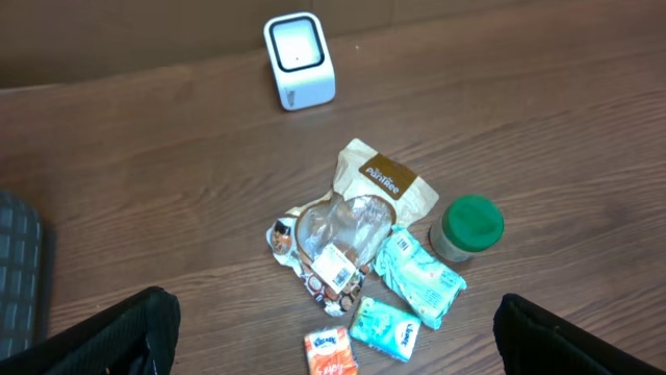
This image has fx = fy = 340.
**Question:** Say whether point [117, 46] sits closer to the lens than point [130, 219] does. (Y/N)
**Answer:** N.

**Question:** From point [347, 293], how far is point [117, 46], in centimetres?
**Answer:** About 56.1 cm.

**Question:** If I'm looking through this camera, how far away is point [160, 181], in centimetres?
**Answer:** About 50.5 cm.

